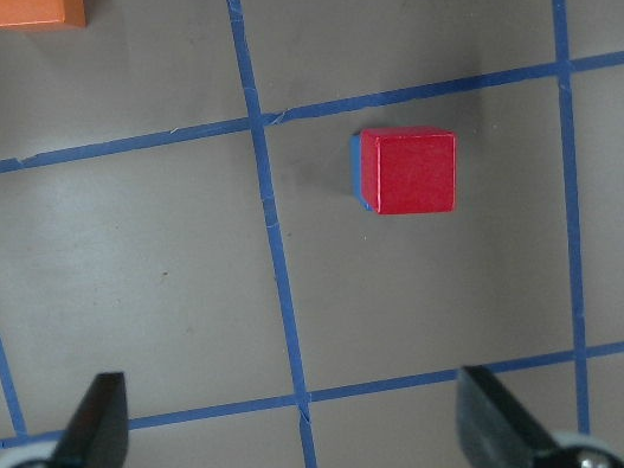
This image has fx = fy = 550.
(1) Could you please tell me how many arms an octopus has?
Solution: An octopus has eight arms.
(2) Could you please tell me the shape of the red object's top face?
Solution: Roughly square
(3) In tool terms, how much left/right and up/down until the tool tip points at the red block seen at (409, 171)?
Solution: right: 0.086 metres, up: 0.050 metres
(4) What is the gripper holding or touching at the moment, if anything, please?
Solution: Nothing
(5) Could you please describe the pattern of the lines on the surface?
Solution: Blue lines cross one another to form a grid on the grey surface.
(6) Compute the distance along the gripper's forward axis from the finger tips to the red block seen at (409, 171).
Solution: 0.178 metres
